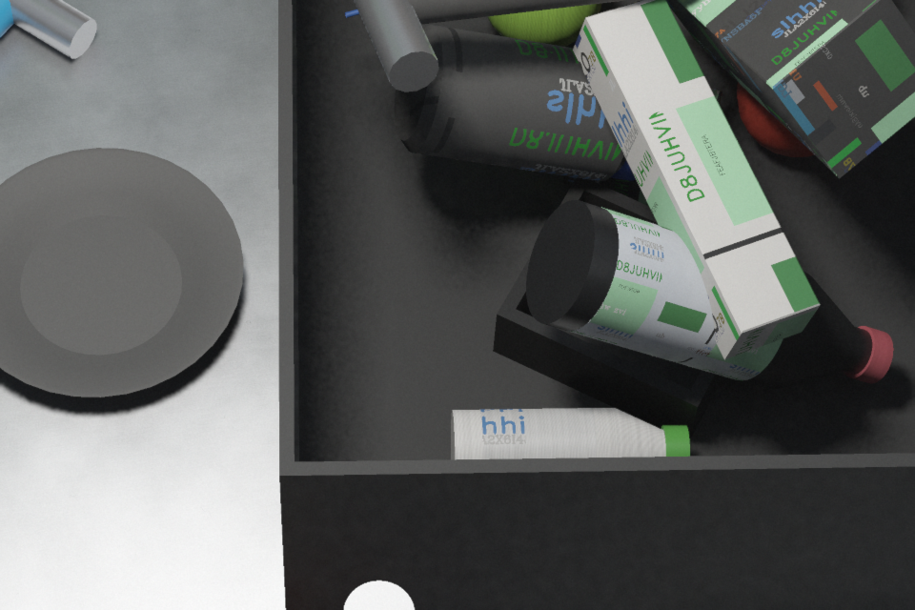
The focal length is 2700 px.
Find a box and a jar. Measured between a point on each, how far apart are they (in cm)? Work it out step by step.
Box: pixel (695, 172), depth: about 142.3 cm
Jar: pixel (509, 109), depth: about 148.1 cm
Offset in the image plane: about 10.4 cm
Depth offset = 148.1 - 142.3 = 5.8 cm
Straight-line distance = sqrt(offset in the image plane^2 + depth offset^2) = sqrt(10.4^2 + 5.8^2) = 11.9 cm
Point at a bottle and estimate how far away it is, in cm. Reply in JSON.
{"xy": [671, 306], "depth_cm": 140.8}
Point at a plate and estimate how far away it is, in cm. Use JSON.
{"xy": [111, 272], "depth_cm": 155.2}
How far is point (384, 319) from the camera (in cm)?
154.5
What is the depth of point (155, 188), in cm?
157.0
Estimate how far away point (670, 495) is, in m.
1.287
